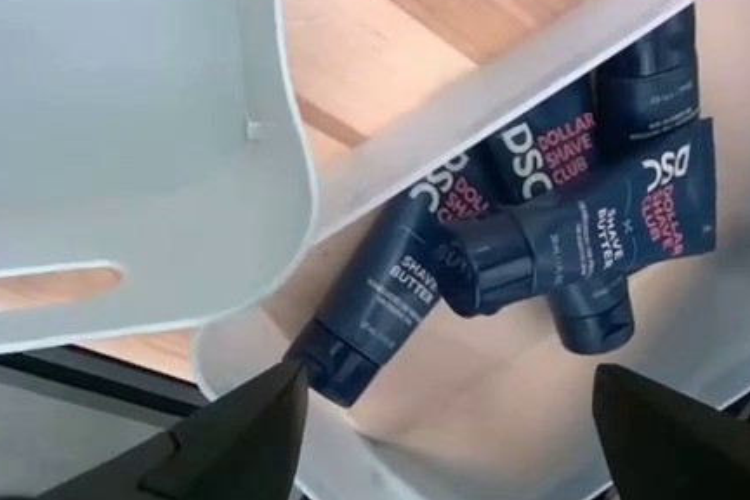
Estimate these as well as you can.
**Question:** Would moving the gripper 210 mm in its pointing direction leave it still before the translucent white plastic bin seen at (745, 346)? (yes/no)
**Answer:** no

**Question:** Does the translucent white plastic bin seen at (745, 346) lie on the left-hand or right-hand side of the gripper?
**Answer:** right

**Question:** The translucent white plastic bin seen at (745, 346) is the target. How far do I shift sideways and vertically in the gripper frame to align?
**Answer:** 112 mm right; 33 mm down

